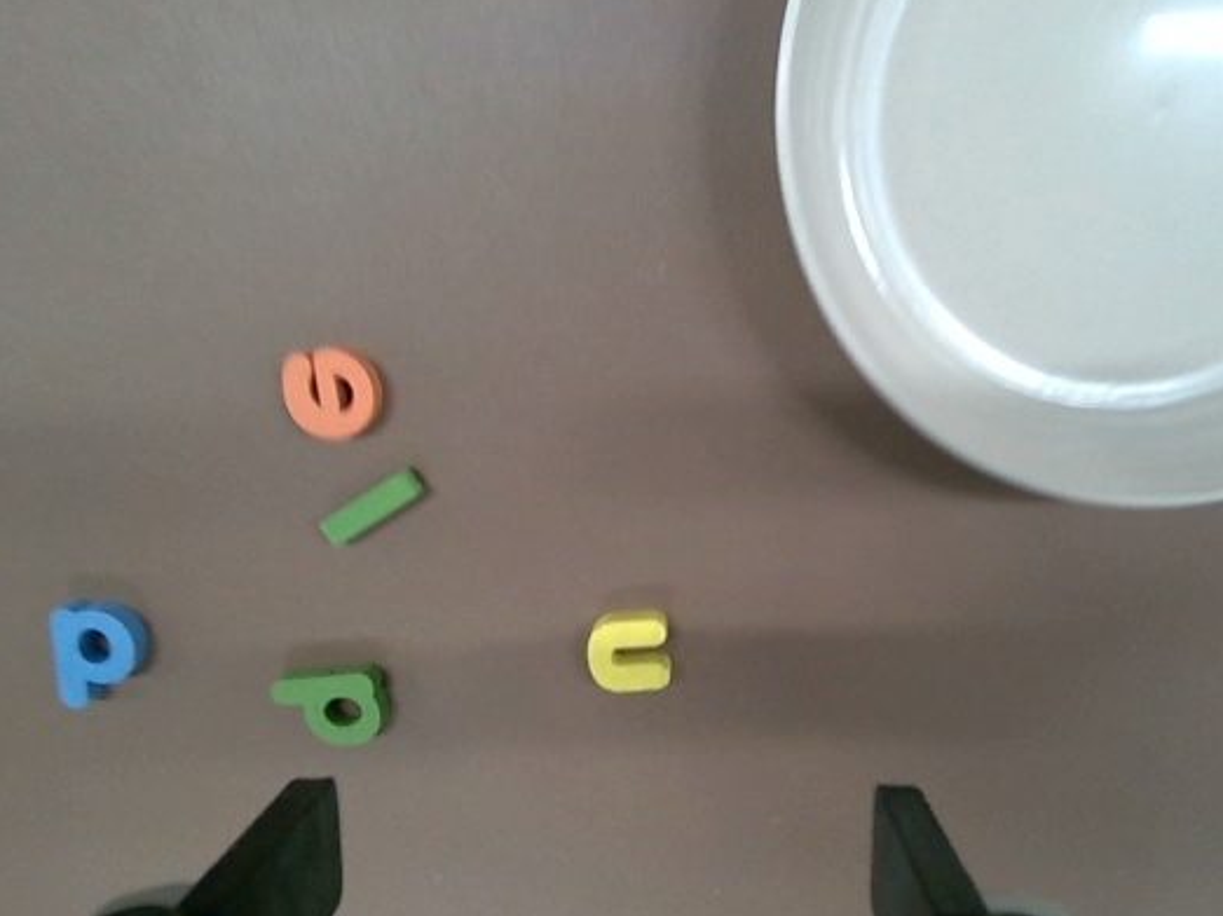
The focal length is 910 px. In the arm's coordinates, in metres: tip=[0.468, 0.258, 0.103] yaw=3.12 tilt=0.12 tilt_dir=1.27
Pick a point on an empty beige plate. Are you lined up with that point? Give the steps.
Empty beige plate: pixel (1114, 193)
Where the gripper would land: (646, 588)
Gap right in the picture ≈ 0.126 m
Gap up in the picture ≈ 0.112 m
Picture right, in the arm's axes = (cos(yaw), sin(yaw)) = (cos(3.12), sin(3.12)) = (-1.000, 0.022)
Picture up, in the arm's axes = (-sin(yaw), cos(yaw)) = (-0.022, -1.000)
Move = gap right · picture right + gap up · picture up = 0.126 · (-1.000, 0.022) + 0.112 · (-0.022, -1.000) = (-0.128, -0.109) m
Target = tip + move = (0.468, 0.258) + (-0.128, -0.109) = (0.340, 0.149) m
Length of the move = √((-0.128)² + (-0.109)²) = 0.168 m
Lined up (within 0.02 m)? 0.168 ≥ 0.02, so no
